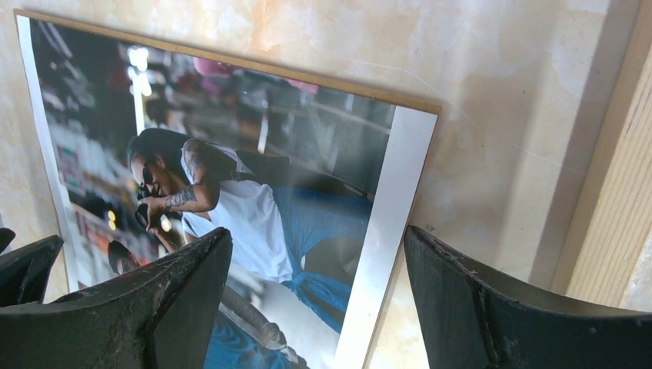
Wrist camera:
Depth to pixel [308, 168], please. I need it in centimetres.
16.5
Which is at less depth: pixel [612, 61] or pixel [257, 127]?
pixel [612, 61]
in the picture how much farther away pixel [287, 302] is than pixel [464, 106]
I need it in centimetres.
7.2
Tell me the distance from the viewpoint to pixel [89, 81]. I need it in centimetres.
22.5
Need depth of pixel [575, 232] from the camera. I need it in centimetres.
12.0
How far is pixel [612, 61] away from pixel [89, 81] (centimetres)?
28.2
